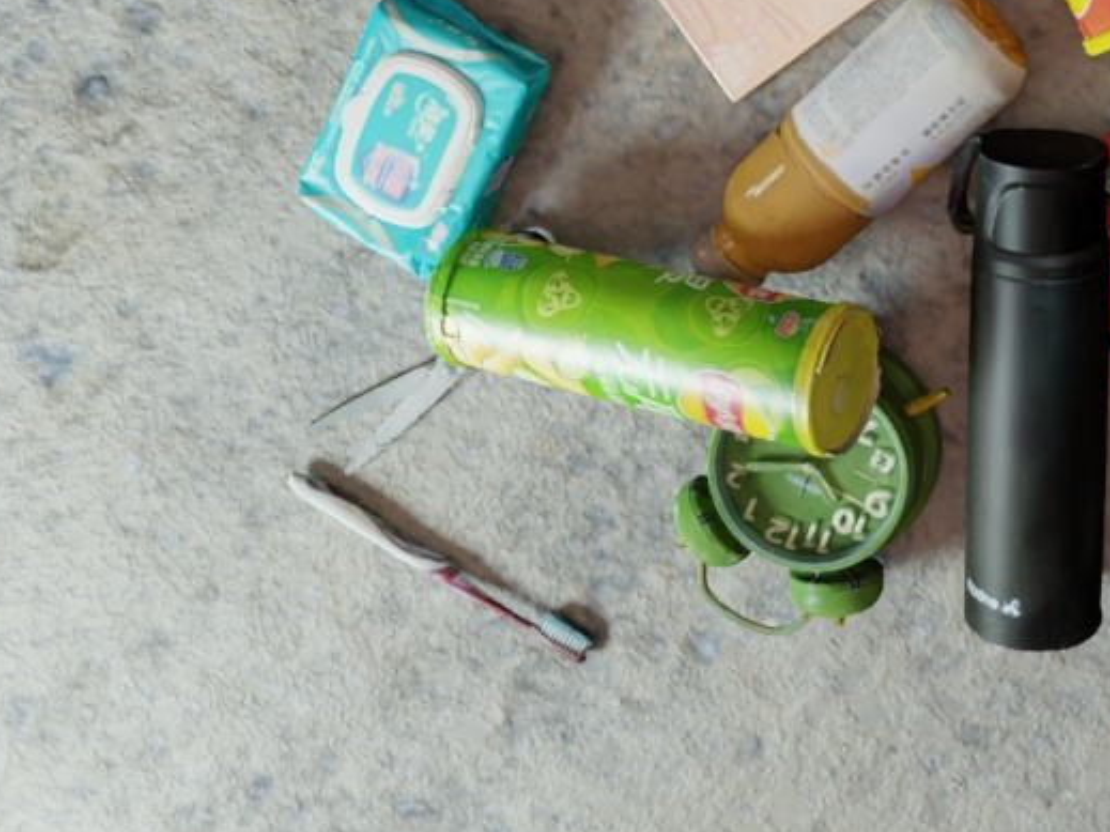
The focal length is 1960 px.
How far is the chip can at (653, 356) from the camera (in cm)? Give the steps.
Edge pixels: (425, 296), (877, 393)
True span parallel to the image plane ≈ 22.0 cm
Apparent span = √((877 - 425)² + (393 - 296)²) = 462 px
Depth = focal length × true span / apparent span = 1960 × 22.0 / 462 = 93.3 cm
